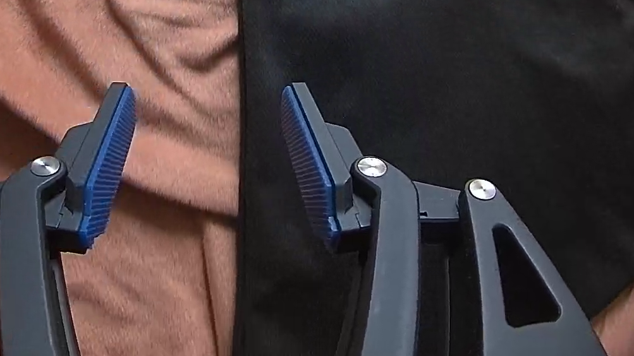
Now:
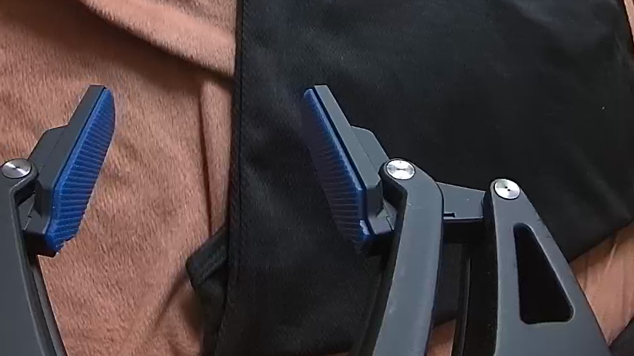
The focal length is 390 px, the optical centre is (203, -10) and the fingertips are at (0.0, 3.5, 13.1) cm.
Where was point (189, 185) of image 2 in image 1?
[194, 323]
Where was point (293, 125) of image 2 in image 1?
[302, 265]
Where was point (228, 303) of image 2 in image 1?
out of view
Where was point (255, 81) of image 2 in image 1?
[261, 218]
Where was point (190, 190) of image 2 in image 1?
[196, 328]
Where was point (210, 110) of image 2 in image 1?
[214, 254]
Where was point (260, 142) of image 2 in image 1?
[265, 293]
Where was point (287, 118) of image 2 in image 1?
[295, 257]
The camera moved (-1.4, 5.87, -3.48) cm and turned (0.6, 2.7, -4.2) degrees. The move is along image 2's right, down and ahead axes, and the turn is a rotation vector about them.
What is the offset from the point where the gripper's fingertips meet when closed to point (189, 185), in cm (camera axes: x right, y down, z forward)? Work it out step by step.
Same point in image 1: (194, 323)
Lens distortion: too large to triangulate
Depth by eye ≈ 15.5 cm
Right of the camera ≈ -0.6 cm
Down from the camera ≈ 8.5 cm
Offset = (right, down, depth) − fingertips = (-0.6, 8.5, 15.5) − (0.0, 3.5, 13.1) = (-0.6, 5.0, 2.4) cm
Between the fingers? no
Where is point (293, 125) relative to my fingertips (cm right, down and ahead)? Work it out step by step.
Same point in image 1: (302, 265)
Lens distortion: too large to triangulate
Depth by eye ≈ 16.6 cm
Right of the camera ≈ 4.1 cm
Down from the camera ≈ 6.1 cm
Offset = (right, down, depth) − fingertips = (4.1, 6.1, 16.6) − (0.0, 3.5, 13.1) = (4.1, 2.6, 3.5) cm
Between the fingers? no
